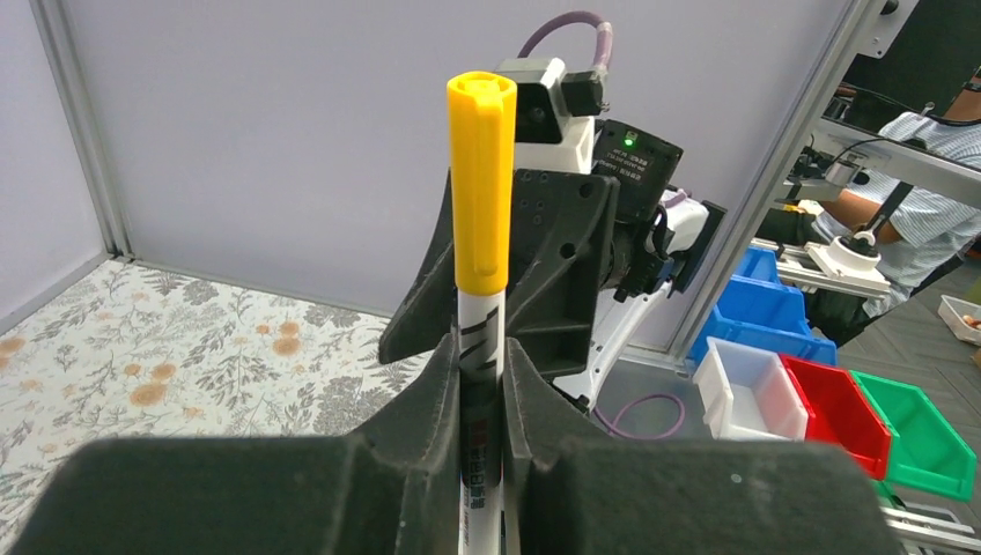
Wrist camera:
the yellow cap real-world length (millimeters)	40
the yellow cap width (real) (millimeters)	11
the yellow cap camera range (millimeters)	78
